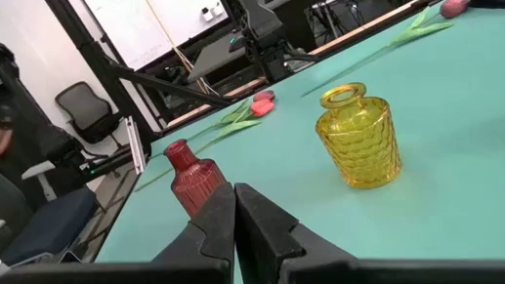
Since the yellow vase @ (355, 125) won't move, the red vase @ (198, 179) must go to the right in the image to meet it.
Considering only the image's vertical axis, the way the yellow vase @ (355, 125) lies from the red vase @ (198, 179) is up.
